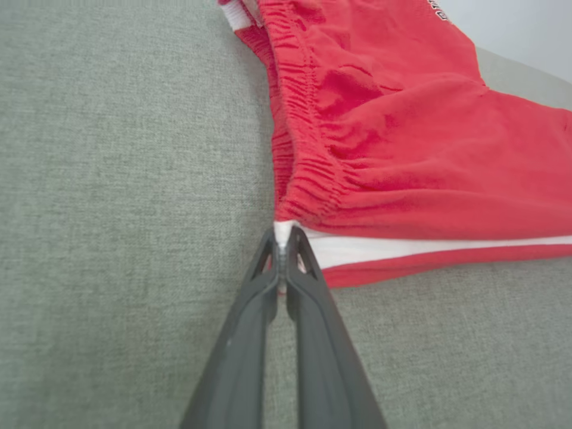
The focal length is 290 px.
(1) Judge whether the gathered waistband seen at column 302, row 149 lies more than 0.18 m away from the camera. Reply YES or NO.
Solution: NO.
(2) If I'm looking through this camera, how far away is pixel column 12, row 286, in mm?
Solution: 83 mm.
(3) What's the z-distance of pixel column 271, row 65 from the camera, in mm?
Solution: 163 mm.
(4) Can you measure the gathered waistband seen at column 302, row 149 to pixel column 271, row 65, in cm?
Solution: 7.0 cm.
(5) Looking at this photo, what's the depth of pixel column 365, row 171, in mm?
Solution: 135 mm.
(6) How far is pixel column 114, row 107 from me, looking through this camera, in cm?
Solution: 12.1 cm.
